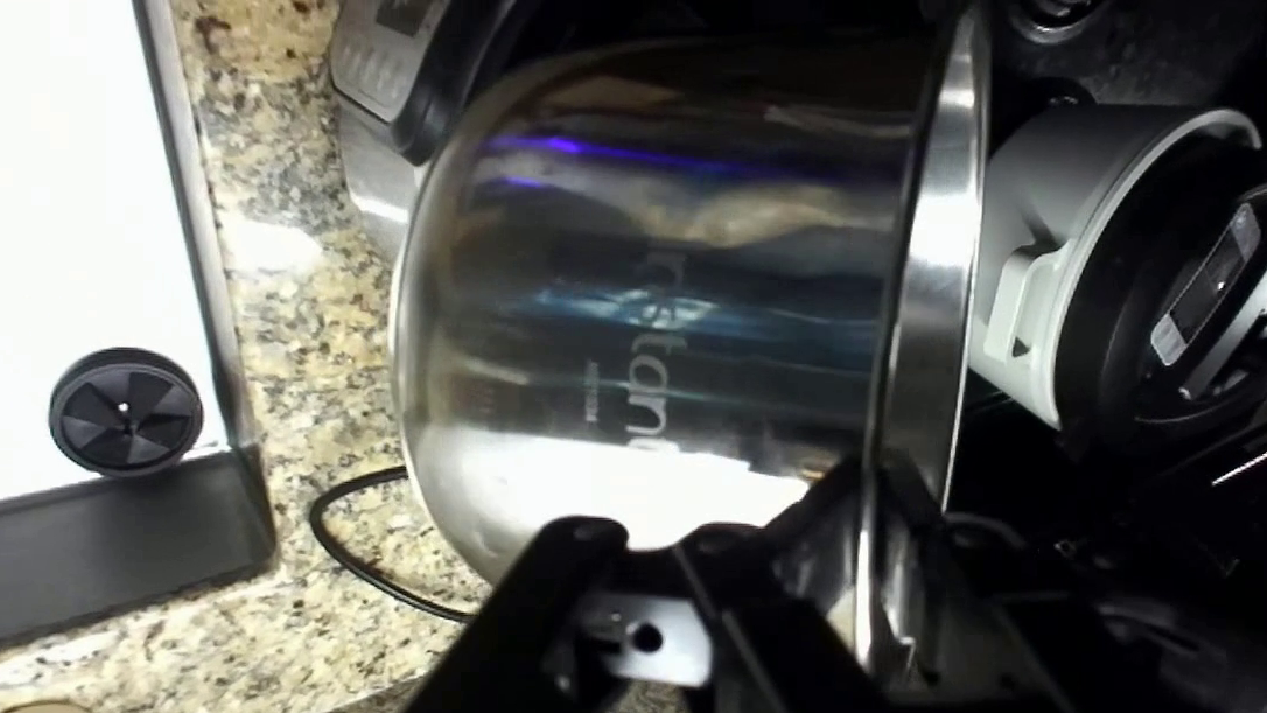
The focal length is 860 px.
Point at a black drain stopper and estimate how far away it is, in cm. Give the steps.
Pixel: (125, 398)
Edges: (126, 348), (126, 476)
Span in the image = 476 - 348 = 128 px
Physical span ~ 8.4 cm
Distance = focal length * physical span / span in the image = 860 * 8.4 / 128 = 56.4 cm
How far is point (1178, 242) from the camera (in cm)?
52.3
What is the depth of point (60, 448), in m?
0.537
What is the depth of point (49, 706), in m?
0.463
